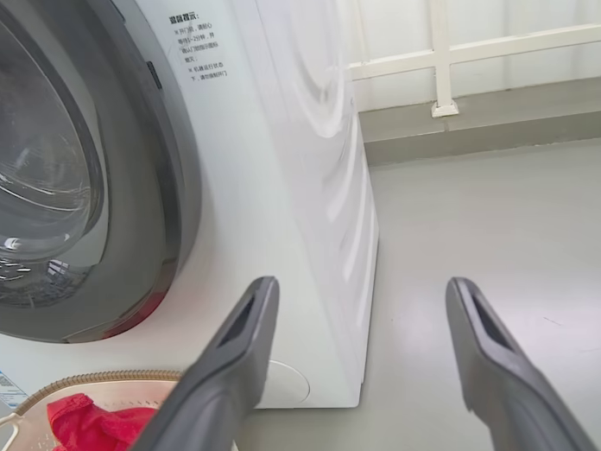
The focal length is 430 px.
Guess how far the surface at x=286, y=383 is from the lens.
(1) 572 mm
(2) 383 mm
1
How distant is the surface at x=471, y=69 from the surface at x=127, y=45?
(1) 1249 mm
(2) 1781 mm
1
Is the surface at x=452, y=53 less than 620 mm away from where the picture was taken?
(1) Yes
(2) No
2
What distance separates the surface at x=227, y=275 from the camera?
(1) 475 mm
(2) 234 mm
1
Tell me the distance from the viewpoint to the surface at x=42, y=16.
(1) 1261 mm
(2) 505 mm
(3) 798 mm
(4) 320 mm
4
